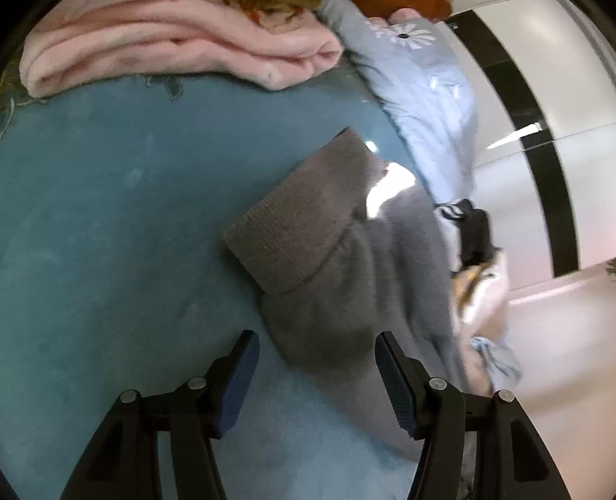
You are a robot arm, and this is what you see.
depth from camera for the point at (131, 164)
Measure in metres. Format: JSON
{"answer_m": 0.095}
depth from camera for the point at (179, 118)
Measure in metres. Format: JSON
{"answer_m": 0.122}
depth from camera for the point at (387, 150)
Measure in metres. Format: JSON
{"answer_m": 0.391}
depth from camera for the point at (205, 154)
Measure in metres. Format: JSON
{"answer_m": 0.131}
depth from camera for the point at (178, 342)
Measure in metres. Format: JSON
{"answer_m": 0.092}
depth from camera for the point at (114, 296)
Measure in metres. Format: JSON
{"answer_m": 0.077}
